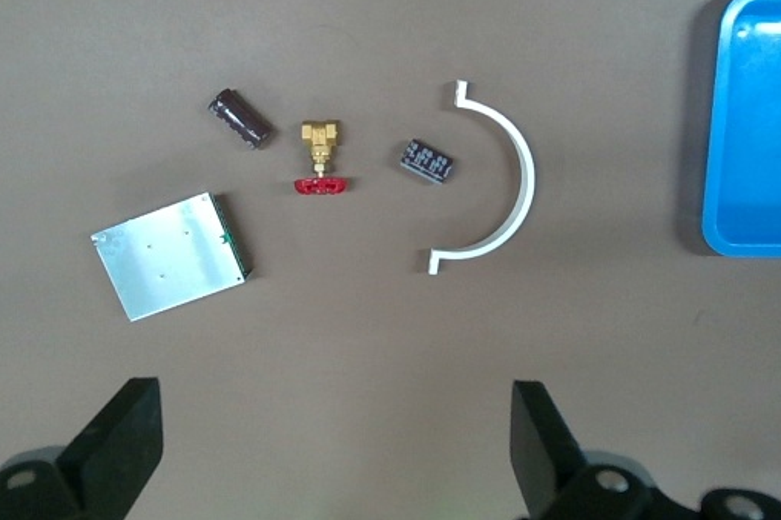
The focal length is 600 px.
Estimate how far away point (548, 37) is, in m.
0.594
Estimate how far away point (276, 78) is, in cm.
60.4
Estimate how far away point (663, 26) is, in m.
0.591
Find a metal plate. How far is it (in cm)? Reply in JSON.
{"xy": [169, 258], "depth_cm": 59.6}
